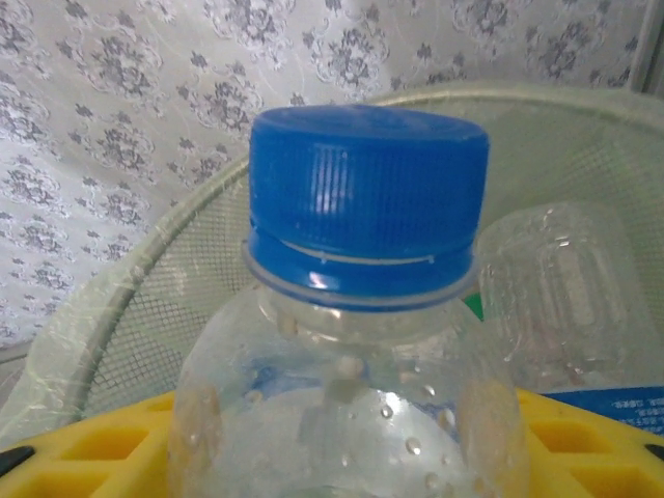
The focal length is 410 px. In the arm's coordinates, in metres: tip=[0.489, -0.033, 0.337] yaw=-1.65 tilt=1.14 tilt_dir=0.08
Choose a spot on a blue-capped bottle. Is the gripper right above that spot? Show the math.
Blue-capped bottle: at (353, 342)
Going straight down, the gripper lands at: (337, 402)
Offset right in the picture: about 0.011 m
Offset up in the picture: about 0.003 m
Picture right, in the arm's axes = (cos(yaw), sin(yaw)) = (cos(-1.65), sin(-1.65)) = (-0.079, -0.997)
Picture up, in the arm's axes = (-sin(yaw), cos(yaw)) = (0.997, -0.079)
Move = offset right * picture right + offset up * picture up = 0.011 * (-0.079, -0.997) + 0.003 * (0.997, -0.079) = (0.002, -0.011) m
New position = tip + move = (0.489, -0.033) + (0.002, -0.011) = (0.491, -0.044) m
Distance to move = sqrt(0.002^2 + (-0.011)^2) = 0.011 m
Lined up (within 0.02 m)? 0.011 < 0.02, so yes
